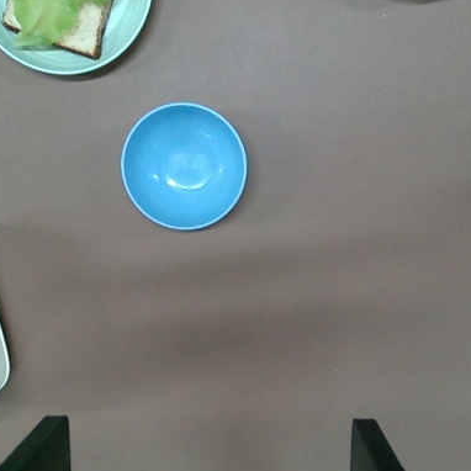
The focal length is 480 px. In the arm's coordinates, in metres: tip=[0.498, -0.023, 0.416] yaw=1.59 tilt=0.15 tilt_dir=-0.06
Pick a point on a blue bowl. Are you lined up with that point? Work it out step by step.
Blue bowl: at (183, 157)
Spot straight below the gripper: (238, 215)
Gap right in the picture ≈ -0.062 m
Gap up in the picture ≈ 0.070 m
Picture right, in the arm's axes = (cos(yaw), sin(yaw)) = (cos(1.59), sin(1.59)) = (-0.019, 1.000)
Picture up, in the arm's axes = (-sin(yaw), cos(yaw)) = (-1.000, -0.019)
Move = gap right * picture right + gap up * picture up = -0.062 * (-0.019, 1.000) + 0.070 * (-1.000, -0.019) = (-0.069, -0.063) m
Goal = tip + move = (0.498, -0.023) + (-0.069, -0.063) = (0.429, -0.086) m
Distance to move = sqrt((-0.069)^2 + (-0.063)^2) = 0.093 m
Lined up (within 0.02 m)? 0.093 >= 0.02, so no
